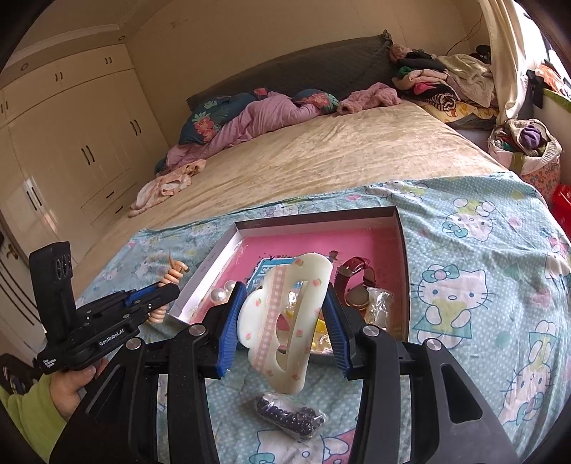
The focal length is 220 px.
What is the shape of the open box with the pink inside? Rectangular
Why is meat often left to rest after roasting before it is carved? Resting helps the meat keep more of its juices when it is cut.
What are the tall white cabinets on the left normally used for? They are normally used for storing clothes and other household things.
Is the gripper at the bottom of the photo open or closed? The gripper is open, with its two fingers apart.
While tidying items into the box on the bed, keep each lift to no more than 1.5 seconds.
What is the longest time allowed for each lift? Each lift may take no more than 1.5 seconds.
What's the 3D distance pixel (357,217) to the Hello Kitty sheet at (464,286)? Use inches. 7.6
